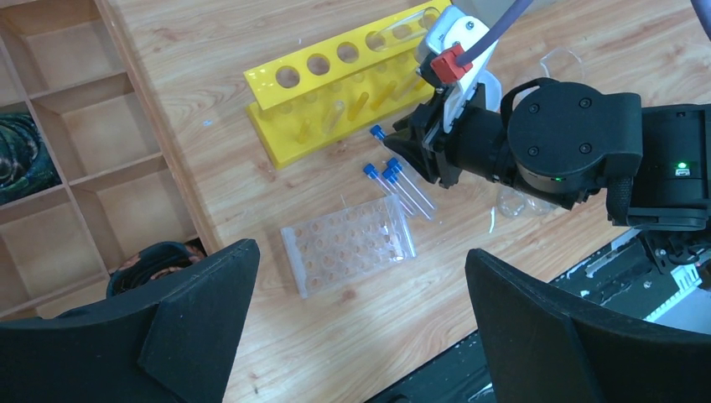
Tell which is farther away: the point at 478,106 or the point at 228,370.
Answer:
The point at 478,106, I'd say.
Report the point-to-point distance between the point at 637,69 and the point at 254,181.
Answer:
They're about 23.6 inches apart.
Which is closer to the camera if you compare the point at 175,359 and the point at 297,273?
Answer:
Pretty sure it's the point at 175,359.
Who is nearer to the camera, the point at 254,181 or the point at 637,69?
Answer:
The point at 254,181, it seems.
